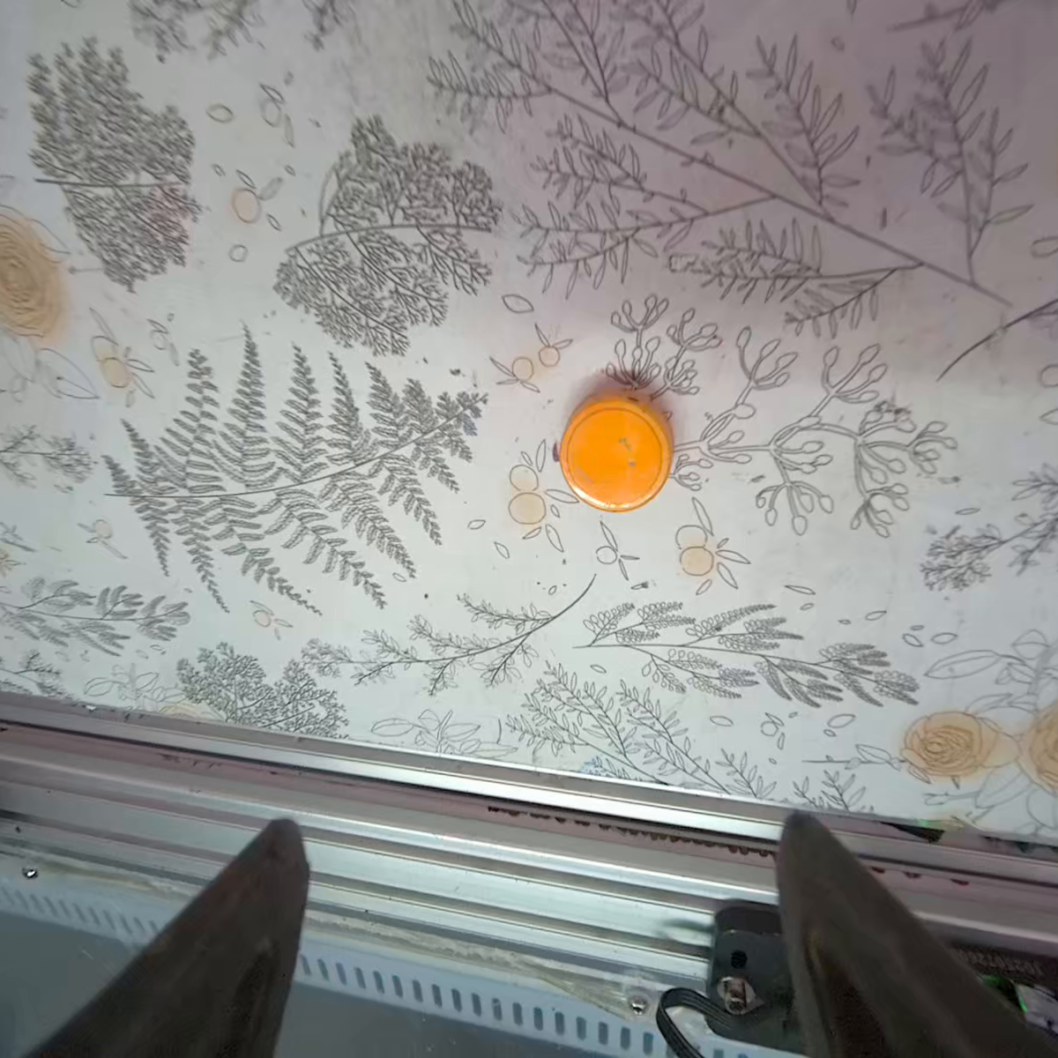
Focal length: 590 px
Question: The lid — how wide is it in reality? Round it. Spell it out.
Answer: four centimetres

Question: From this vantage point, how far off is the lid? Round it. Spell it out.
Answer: nineteen centimetres

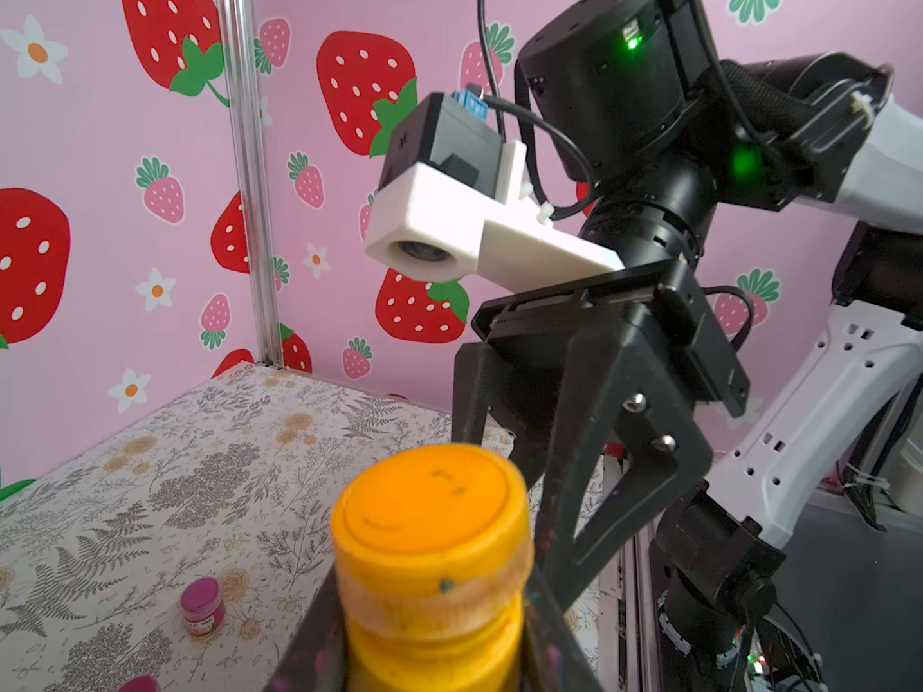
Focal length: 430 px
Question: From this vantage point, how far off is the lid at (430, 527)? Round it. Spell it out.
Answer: seven centimetres

